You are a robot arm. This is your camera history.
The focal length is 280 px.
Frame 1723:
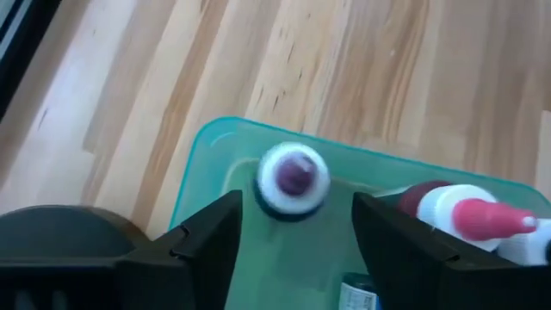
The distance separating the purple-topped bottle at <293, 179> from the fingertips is 52 mm.
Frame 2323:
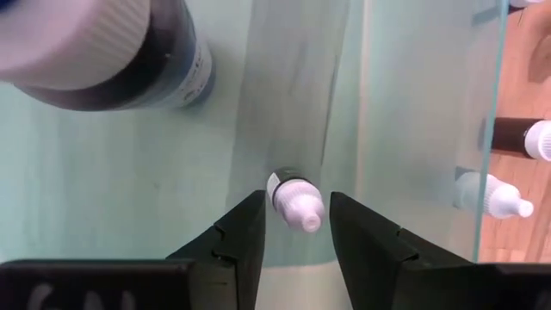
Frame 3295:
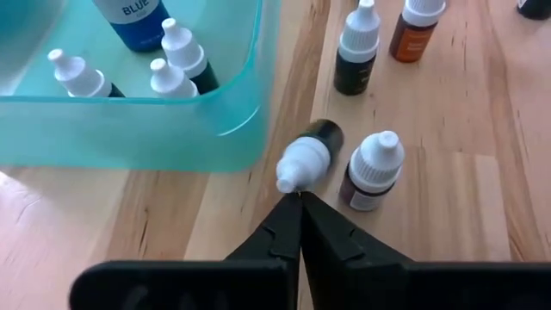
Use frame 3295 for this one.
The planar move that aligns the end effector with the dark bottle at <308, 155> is 1 mm to the right and 21 mm up.
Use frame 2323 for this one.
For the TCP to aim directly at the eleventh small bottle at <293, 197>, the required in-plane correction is 5 mm to the left and 10 mm up.
